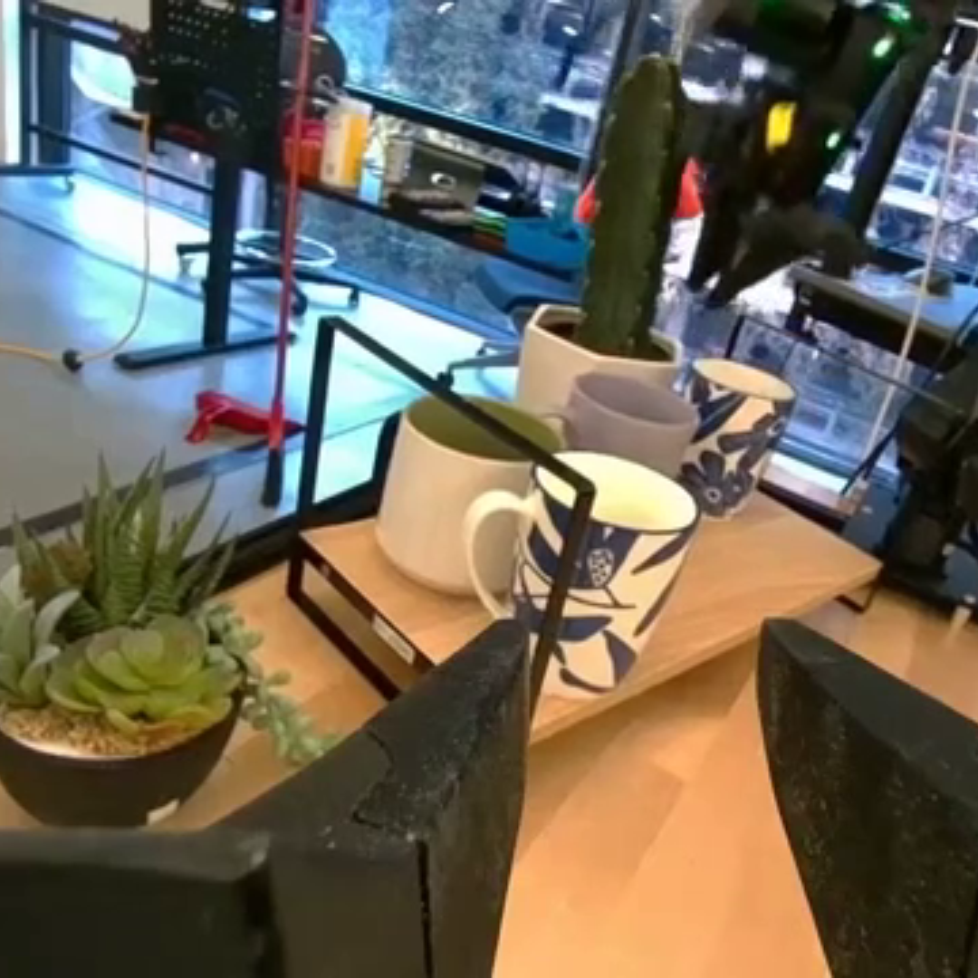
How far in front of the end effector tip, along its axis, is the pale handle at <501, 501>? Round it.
roughly 29 centimeters
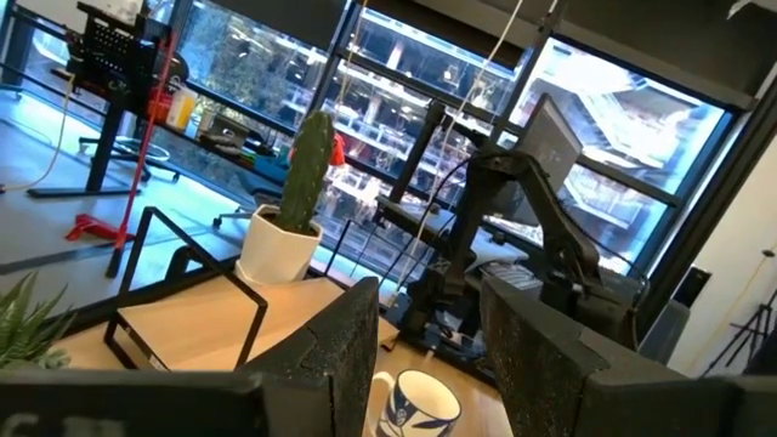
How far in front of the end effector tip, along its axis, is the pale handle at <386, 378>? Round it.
roughly 30 centimeters
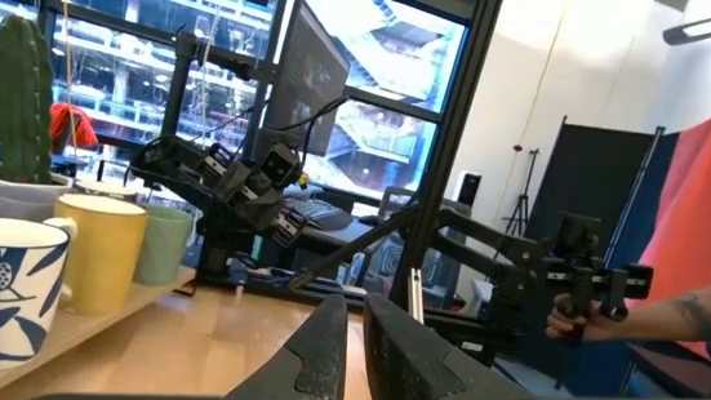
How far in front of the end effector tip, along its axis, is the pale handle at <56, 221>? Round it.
roughly 28 centimeters
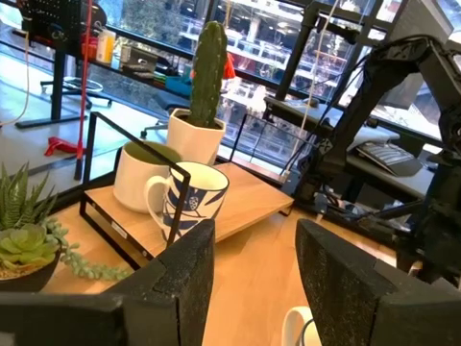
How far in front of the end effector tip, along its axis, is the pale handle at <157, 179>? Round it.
roughly 29 centimeters
